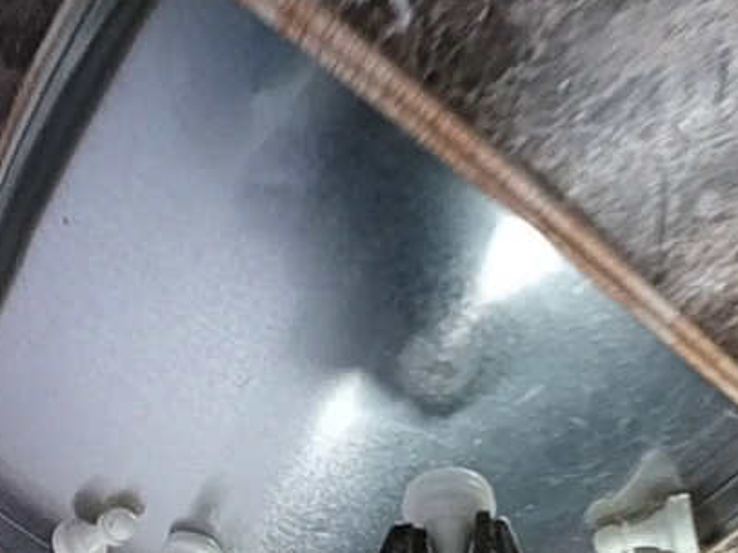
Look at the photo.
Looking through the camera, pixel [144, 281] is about 11 cm away.
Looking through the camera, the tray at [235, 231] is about 11 cm away.
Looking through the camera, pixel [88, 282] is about 11 cm away.
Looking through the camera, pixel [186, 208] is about 10 cm away.
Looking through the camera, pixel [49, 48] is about 8 cm away.
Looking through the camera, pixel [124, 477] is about 14 cm away.
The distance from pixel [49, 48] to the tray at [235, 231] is 4 cm.
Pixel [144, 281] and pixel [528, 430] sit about 8 cm from each other.
